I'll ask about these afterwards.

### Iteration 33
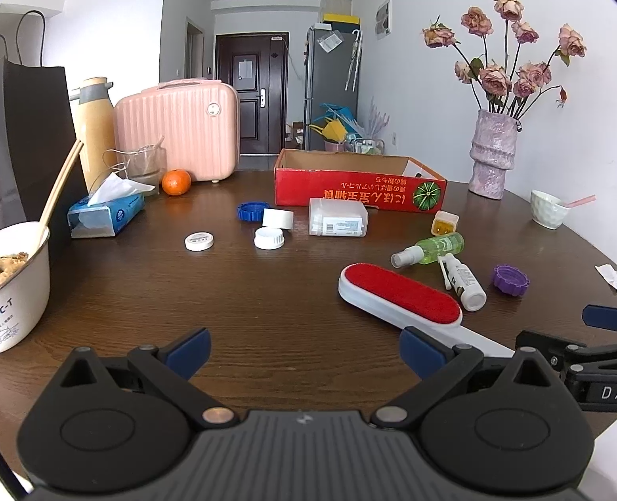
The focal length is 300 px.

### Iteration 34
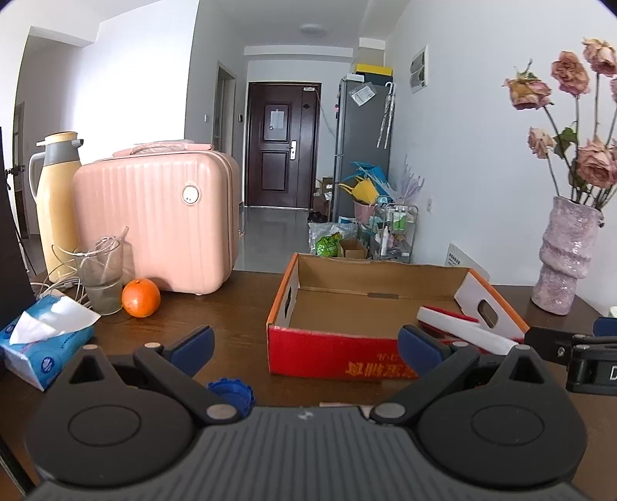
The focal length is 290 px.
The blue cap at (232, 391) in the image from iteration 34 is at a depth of 259 mm.
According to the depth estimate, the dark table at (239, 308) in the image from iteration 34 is 435 mm from the camera.
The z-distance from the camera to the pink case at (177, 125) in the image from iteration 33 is 563 mm.
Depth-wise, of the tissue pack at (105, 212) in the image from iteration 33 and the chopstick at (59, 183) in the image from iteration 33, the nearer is the chopstick.
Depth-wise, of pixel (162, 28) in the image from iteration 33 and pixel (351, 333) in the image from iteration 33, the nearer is pixel (351, 333) in the image from iteration 33.
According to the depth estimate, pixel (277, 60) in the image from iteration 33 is 3958 mm from the camera.
